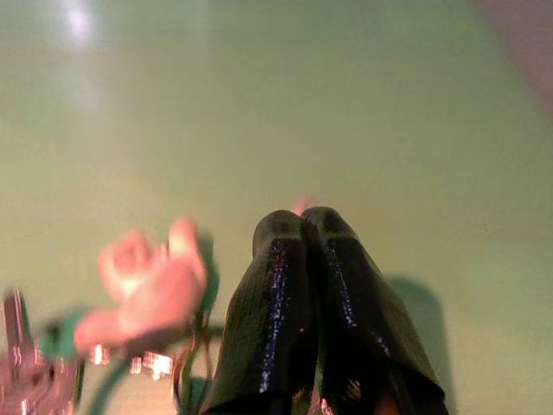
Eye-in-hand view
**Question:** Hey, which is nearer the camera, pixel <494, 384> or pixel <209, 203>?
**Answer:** Pixel <494, 384> is closer.

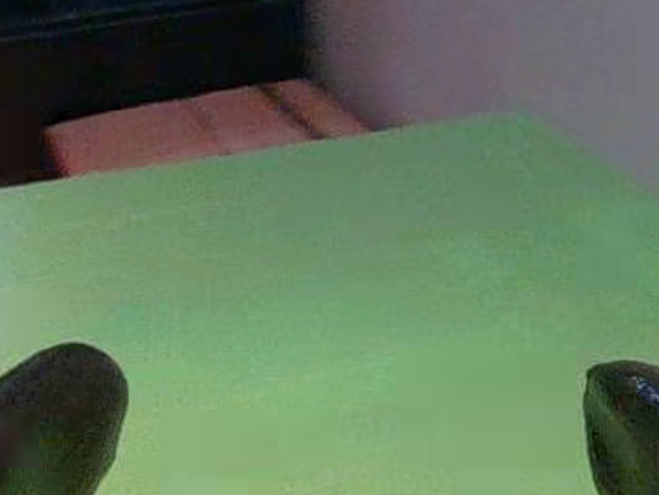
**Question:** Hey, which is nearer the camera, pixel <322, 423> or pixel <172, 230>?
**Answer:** Pixel <322, 423> is closer.

